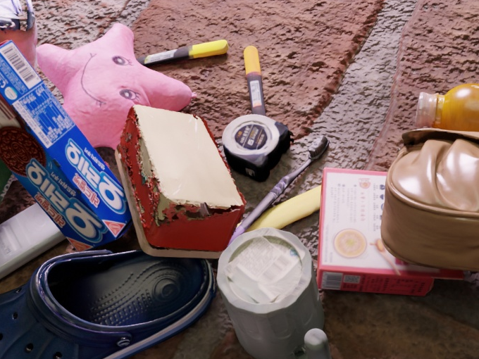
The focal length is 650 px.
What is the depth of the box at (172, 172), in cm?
62.5
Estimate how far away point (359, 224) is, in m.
0.586
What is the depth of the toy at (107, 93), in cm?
74.0
